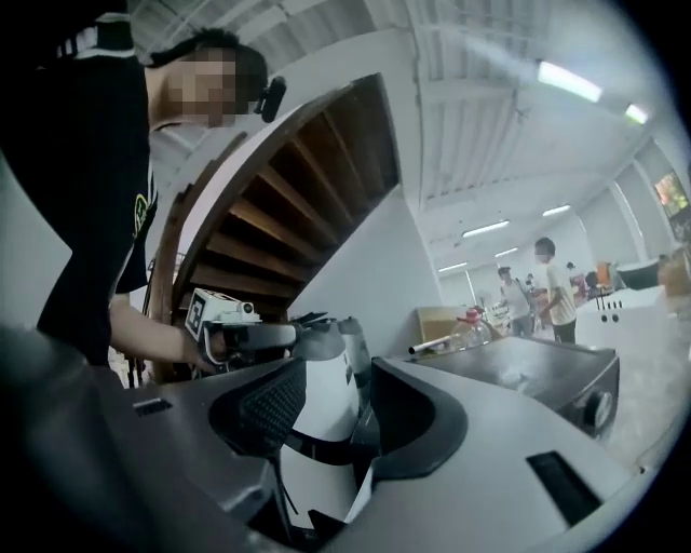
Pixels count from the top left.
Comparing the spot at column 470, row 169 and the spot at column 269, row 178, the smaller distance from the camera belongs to the spot at column 269, row 178.
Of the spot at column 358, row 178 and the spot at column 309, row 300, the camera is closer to the spot at column 358, row 178.
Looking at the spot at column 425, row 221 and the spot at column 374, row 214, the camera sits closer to the spot at column 374, row 214.
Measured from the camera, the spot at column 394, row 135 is 1.1 meters away.
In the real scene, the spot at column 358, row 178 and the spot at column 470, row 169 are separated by 1.7 meters, point to point.
